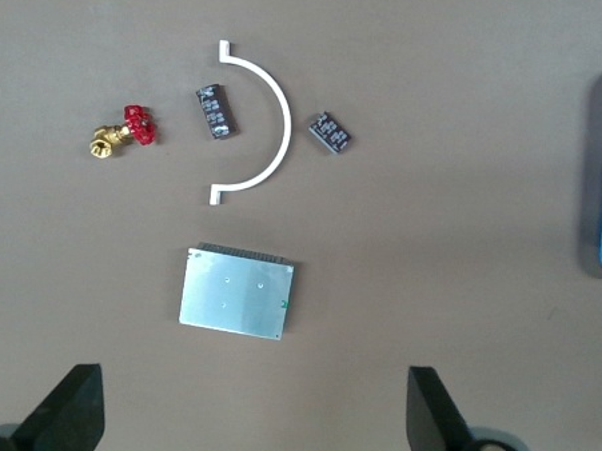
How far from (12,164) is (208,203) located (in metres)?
0.257

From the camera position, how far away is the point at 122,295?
68.3cm

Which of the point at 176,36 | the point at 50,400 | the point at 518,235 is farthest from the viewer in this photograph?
the point at 518,235

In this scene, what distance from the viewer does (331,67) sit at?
0.625m

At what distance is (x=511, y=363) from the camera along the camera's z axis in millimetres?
703

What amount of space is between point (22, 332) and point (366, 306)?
0.464 meters

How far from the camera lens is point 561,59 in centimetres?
62.4

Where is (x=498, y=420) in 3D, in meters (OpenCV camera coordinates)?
(0.268, 0.264, 0.720)

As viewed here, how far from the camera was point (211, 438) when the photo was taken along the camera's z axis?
724mm

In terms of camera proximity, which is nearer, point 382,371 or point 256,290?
point 256,290

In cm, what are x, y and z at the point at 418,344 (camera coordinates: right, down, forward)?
(15.5, 15.7, 69.8)

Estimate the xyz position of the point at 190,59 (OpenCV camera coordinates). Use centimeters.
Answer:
(-13.6, -20.4, 62.2)

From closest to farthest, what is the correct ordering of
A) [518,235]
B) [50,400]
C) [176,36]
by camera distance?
[50,400] → [176,36] → [518,235]

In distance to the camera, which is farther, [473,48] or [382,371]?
[382,371]

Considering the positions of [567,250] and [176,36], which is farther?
[567,250]

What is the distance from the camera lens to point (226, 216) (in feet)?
2.173

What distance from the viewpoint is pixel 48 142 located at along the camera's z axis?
64.1 cm

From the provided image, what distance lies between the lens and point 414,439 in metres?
0.144

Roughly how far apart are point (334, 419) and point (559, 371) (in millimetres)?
308

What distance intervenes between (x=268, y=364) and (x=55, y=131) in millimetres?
411

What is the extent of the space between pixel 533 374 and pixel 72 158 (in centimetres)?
66.7

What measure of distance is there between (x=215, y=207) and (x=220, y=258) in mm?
69

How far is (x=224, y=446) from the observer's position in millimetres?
727
